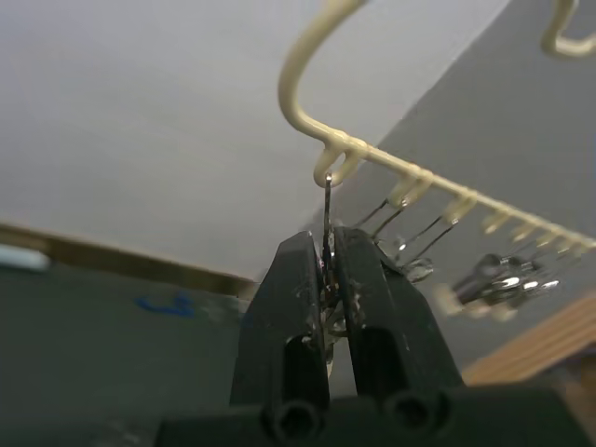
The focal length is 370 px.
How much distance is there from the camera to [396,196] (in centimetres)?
17.7

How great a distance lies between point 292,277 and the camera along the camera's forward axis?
0.079 meters

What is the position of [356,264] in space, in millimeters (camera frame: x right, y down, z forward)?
(12, 8, 79)

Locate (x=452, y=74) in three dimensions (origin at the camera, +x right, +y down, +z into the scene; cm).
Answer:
(36.3, -36.3, 88.7)

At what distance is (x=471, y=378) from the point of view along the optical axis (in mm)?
515

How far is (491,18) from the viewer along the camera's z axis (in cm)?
88.0

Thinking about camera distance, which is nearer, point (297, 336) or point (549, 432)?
point (549, 432)

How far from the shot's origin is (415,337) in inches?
2.56

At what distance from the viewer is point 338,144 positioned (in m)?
0.120

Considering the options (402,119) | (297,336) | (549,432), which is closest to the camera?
(549,432)

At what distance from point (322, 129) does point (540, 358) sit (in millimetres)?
495

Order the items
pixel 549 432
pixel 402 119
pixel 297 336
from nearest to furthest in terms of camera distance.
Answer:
1. pixel 549 432
2. pixel 297 336
3. pixel 402 119

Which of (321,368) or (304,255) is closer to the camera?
(321,368)

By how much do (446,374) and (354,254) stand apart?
0.031m

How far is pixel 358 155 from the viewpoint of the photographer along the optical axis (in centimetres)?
12.2

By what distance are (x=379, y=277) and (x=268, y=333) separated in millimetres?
25

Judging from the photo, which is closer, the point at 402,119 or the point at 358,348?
the point at 358,348

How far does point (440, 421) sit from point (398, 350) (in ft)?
0.052

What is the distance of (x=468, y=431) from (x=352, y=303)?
0.096 ft

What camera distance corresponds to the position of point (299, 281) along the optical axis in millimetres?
77

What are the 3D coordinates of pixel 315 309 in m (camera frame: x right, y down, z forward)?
(0.003, 0.016, 0.070)

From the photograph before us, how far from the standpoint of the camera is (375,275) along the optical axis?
75 millimetres
